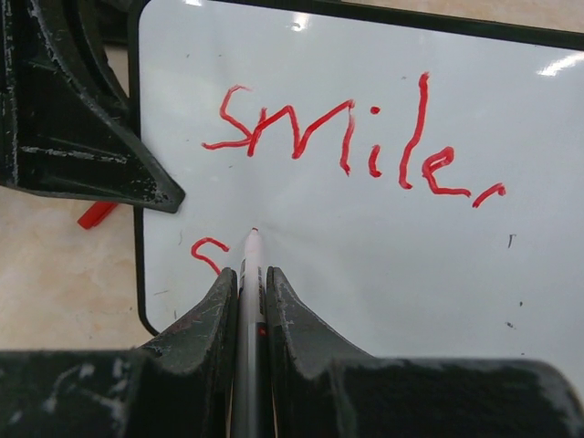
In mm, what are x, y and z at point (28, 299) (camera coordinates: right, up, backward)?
(-206, -63, -293)

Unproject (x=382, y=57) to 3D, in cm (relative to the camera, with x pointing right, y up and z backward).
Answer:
(3.7, 6.7, -16.6)

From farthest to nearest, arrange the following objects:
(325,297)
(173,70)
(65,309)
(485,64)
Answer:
1. (65,309)
2. (325,297)
3. (173,70)
4. (485,64)

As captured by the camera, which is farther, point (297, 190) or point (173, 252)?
point (173, 252)

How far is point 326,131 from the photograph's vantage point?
18.4 cm

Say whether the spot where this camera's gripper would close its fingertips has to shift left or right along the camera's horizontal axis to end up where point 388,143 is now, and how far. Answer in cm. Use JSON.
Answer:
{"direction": "right", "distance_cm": 5.7}

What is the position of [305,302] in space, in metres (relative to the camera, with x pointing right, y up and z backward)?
(0.007, -0.048, -0.226)

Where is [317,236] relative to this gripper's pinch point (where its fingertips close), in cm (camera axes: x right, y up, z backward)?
(2.7, 1.2, -5.9)

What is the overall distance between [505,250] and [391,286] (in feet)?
0.183

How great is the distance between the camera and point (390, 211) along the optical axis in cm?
19.4

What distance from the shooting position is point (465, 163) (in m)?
0.177

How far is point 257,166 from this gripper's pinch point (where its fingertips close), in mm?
69

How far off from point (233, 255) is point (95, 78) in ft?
0.384

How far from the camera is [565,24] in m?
0.463

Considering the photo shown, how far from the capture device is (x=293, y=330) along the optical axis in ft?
0.282

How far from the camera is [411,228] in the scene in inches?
7.67

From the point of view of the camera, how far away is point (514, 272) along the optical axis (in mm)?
194

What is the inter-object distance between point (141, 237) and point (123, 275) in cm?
9.2

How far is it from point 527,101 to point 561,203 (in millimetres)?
48

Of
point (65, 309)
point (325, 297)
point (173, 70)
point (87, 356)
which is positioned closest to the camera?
point (87, 356)

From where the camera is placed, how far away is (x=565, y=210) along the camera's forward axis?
0.582 ft

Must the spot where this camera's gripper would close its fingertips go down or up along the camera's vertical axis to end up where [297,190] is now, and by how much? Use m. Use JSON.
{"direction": "up", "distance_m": 0.036}

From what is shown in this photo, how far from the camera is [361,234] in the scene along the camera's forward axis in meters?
0.202

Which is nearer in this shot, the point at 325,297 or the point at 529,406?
the point at 529,406

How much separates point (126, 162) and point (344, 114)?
11.0 cm

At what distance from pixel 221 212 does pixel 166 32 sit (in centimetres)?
9.2

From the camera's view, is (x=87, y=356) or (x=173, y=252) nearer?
(x=87, y=356)
